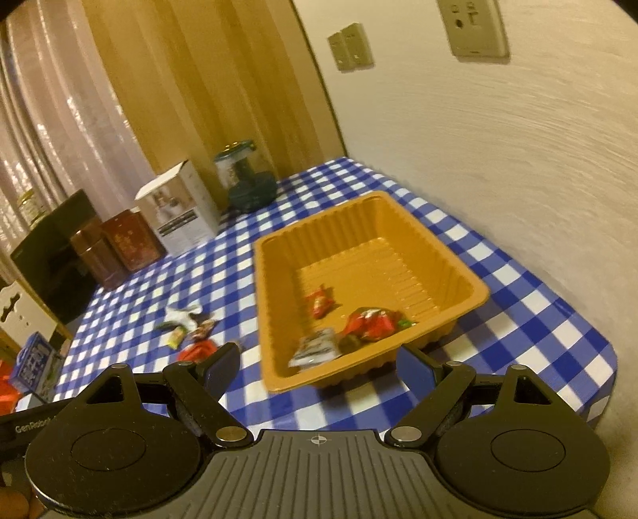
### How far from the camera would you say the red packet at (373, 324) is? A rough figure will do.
31 centimetres, roughly.

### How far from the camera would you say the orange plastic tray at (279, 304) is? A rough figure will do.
36 centimetres, roughly.

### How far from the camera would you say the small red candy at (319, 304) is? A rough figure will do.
37 centimetres, roughly.

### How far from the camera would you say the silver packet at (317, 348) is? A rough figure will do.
27 centimetres, roughly.

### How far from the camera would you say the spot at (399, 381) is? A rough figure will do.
27 centimetres, roughly.

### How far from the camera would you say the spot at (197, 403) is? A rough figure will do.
7 centimetres, roughly.

